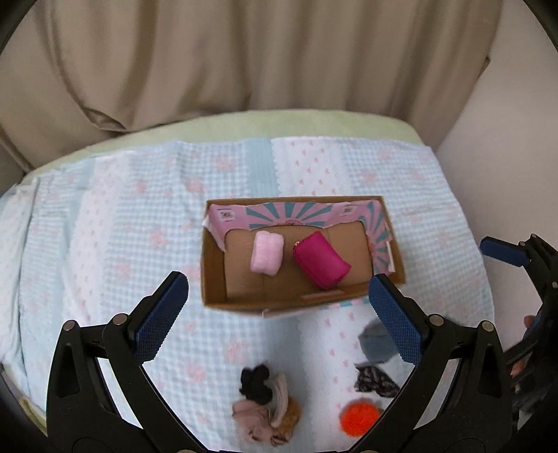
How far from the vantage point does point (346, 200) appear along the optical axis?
35.8 centimetres

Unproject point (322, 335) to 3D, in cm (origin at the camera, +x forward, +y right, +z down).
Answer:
(32.9, 7.7, 20.6)

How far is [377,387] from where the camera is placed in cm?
25.1

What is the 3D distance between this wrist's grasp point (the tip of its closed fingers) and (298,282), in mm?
248

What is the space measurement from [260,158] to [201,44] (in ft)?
1.100

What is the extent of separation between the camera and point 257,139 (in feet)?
1.711

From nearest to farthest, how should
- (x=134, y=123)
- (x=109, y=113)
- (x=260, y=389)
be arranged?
(x=260, y=389)
(x=109, y=113)
(x=134, y=123)

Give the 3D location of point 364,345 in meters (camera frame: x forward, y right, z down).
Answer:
(0.315, 0.156, 0.231)

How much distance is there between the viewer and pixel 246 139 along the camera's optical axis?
51.8 centimetres

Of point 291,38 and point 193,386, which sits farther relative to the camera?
point 291,38

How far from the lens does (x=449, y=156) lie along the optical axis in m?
0.635

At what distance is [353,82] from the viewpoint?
20.82 inches

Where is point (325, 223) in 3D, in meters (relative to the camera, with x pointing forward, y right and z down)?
(0.407, 0.091, 0.012)

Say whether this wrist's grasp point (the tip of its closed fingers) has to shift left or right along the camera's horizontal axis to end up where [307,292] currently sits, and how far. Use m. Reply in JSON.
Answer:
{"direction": "right", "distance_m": 0.050}

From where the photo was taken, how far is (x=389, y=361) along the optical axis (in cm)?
29.9

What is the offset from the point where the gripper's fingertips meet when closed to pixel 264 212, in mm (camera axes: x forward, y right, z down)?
(228, -22, -43)

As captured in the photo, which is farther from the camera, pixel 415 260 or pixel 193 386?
pixel 415 260

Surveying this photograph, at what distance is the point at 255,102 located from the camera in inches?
22.84

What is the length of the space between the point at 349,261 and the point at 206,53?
57.6 centimetres

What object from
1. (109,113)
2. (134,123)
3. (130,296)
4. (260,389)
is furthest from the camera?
(134,123)

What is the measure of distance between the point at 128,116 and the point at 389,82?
80.0cm

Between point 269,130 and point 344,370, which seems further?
point 269,130

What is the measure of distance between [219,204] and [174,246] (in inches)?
5.73

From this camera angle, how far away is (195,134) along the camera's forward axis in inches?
20.56

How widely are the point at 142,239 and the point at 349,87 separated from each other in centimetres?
69.0

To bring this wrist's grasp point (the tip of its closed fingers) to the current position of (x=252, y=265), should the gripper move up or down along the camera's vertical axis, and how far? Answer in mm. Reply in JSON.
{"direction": "down", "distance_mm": 45}

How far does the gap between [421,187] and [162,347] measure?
2.313 feet
